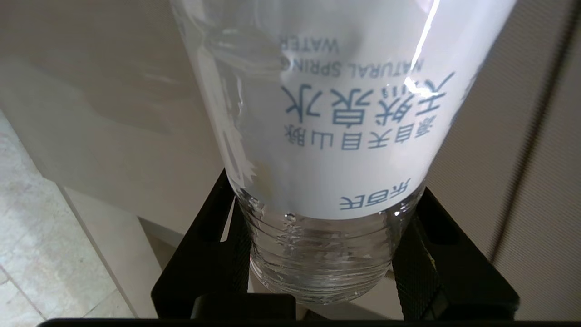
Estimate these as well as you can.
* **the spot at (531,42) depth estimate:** 126 mm.
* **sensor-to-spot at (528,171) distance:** 150 mm.
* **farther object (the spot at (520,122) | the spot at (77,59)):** The spot at (77,59).
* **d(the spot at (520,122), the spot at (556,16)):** 46 mm.
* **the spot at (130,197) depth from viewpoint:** 413 mm.
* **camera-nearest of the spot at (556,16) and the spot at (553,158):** The spot at (556,16).
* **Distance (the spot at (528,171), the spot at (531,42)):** 64 mm.
